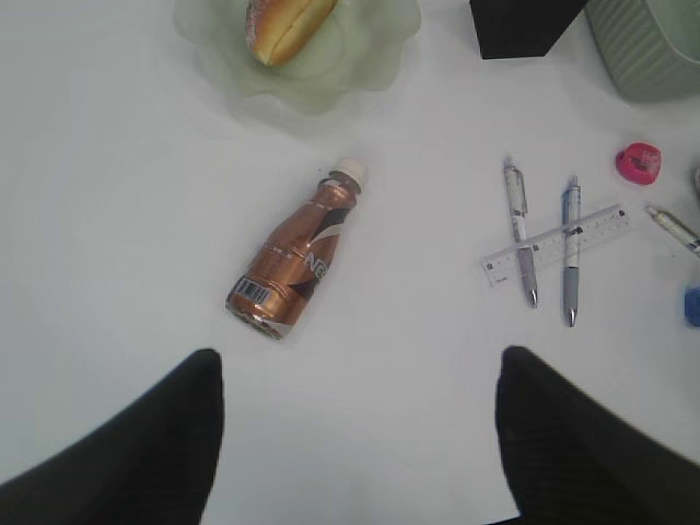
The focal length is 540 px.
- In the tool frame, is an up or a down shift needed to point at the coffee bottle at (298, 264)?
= down
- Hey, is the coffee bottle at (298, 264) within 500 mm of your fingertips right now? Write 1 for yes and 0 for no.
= 1
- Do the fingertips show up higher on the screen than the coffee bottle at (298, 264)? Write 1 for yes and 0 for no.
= 0
